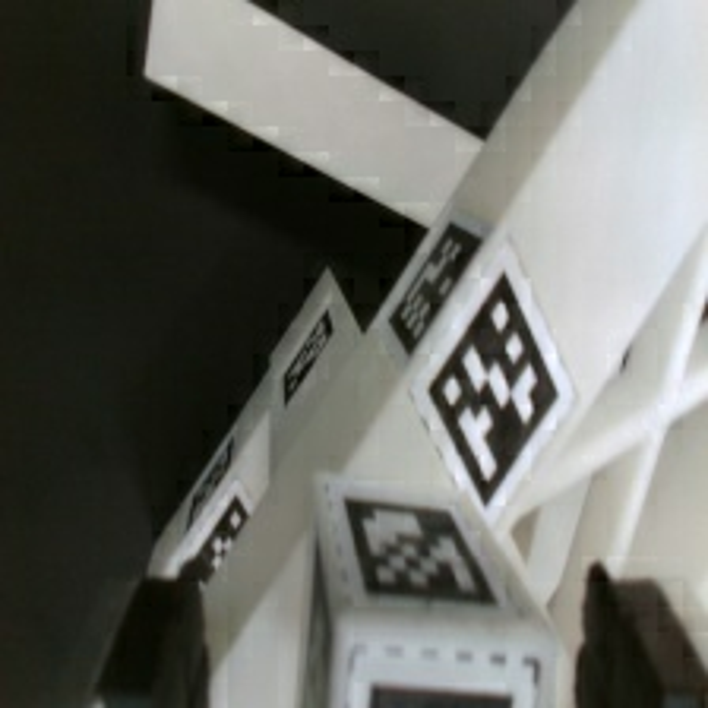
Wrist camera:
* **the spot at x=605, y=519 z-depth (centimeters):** 11.9
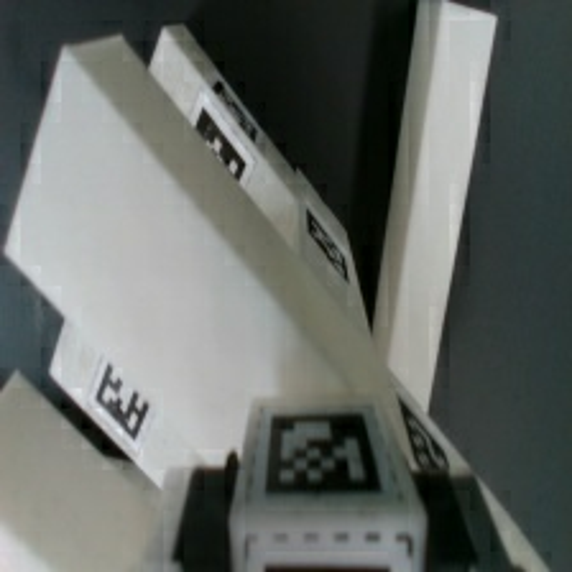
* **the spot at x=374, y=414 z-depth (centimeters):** 7.7
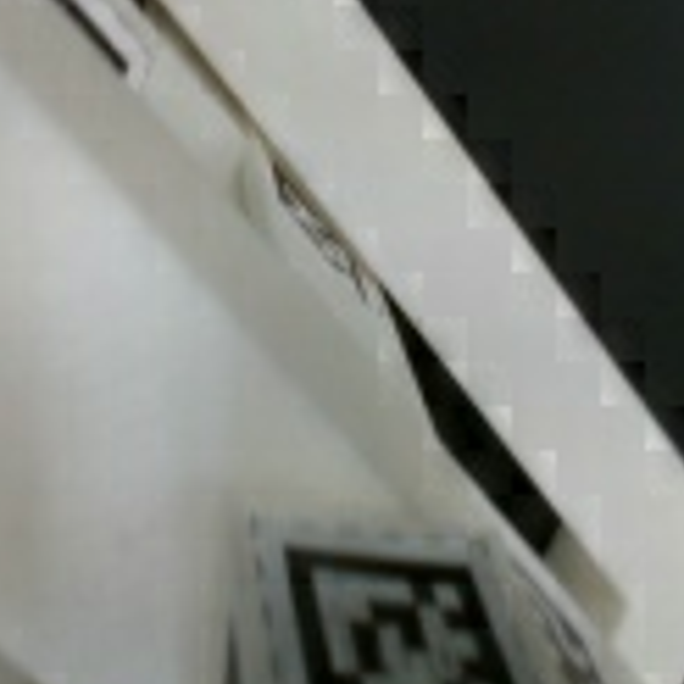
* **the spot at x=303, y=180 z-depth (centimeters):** 15.8
